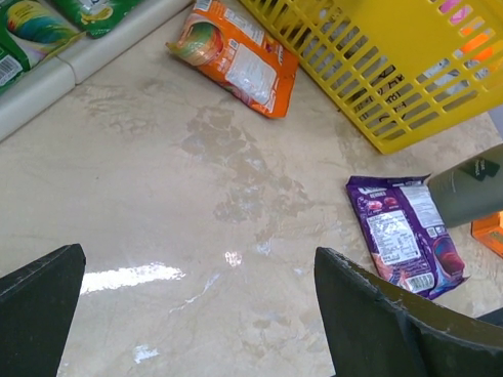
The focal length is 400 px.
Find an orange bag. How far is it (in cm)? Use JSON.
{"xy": [220, 43], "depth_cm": 46.6}
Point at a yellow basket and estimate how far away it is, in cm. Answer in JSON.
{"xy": [416, 35], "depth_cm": 42.3}
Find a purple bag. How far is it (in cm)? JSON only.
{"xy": [412, 248], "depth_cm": 47.3}
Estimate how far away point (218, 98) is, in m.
0.483
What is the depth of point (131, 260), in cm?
36.6
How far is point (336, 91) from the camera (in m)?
0.540
